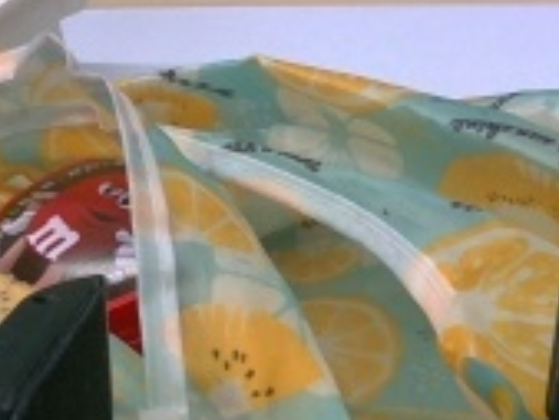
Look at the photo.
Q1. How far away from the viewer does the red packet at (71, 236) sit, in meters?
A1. around 0.170 m

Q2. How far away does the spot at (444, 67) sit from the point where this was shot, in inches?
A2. around 14.0 in

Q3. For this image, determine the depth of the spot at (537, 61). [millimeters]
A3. around 347 mm

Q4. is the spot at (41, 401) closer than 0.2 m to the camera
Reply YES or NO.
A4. YES

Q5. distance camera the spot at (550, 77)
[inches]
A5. around 13.1 in

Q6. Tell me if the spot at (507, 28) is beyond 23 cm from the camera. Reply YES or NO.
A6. YES

